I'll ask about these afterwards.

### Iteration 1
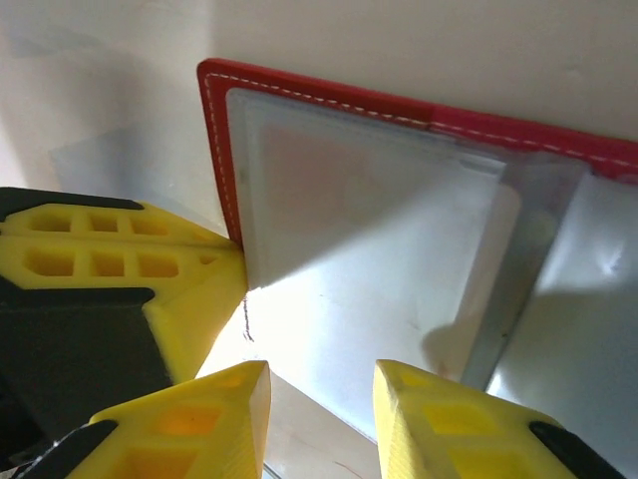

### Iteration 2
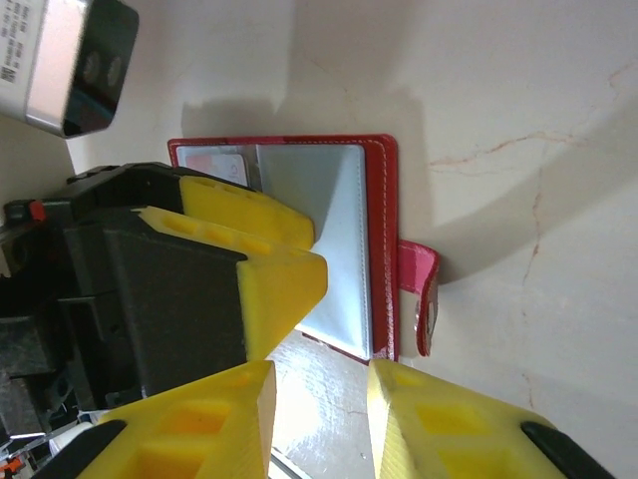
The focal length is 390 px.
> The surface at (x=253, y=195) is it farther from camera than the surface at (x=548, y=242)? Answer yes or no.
Yes
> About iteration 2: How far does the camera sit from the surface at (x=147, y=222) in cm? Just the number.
11.4
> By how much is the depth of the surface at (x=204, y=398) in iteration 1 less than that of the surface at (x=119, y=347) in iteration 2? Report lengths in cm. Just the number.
5.1
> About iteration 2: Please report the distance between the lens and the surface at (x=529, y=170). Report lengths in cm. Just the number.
11.6
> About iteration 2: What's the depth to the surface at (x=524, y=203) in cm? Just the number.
11.9
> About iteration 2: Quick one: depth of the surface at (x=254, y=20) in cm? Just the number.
17.2
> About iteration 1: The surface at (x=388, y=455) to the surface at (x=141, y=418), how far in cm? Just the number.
4.6
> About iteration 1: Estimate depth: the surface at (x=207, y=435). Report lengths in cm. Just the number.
6.0
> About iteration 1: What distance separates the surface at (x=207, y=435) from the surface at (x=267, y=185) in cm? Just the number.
5.6
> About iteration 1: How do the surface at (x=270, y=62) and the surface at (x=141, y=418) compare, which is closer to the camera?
surface at (x=141, y=418)
